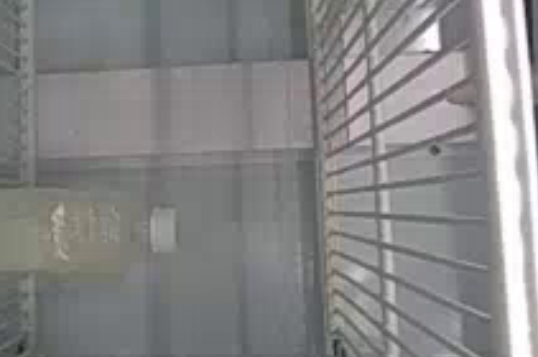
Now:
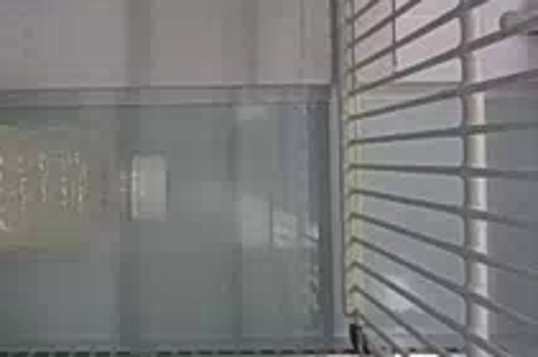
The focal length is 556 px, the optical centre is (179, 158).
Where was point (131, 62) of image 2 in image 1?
[156, 135]
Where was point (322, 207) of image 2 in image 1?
[311, 246]
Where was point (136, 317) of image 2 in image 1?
[163, 336]
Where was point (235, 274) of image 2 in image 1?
[242, 301]
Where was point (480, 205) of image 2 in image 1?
[385, 239]
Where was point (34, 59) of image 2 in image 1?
[83, 134]
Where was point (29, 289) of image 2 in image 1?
[79, 313]
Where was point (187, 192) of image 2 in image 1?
[202, 235]
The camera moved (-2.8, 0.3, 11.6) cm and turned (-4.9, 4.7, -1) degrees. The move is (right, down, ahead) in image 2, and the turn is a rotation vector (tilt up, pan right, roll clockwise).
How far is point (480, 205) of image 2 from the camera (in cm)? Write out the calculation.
In image 1: (385, 239)
Lens distortion: small
With the camera's turn undone = (385, 239) rotated by (4.9, -4.7, 1) degrees = (332, 192)
Disparity in x = 332 - 480 = -148 px
Pixels from centre = 332 - 179 = 153 px
Depth = (focal length * move right - pixels from centre * move ahead) / disparity = (556 * (-2.8) - 153 * 11.6) / (-148) = (-1556.8 - 1774.8) / (-148) = -3331.6 / (-148) = 22.5 cm
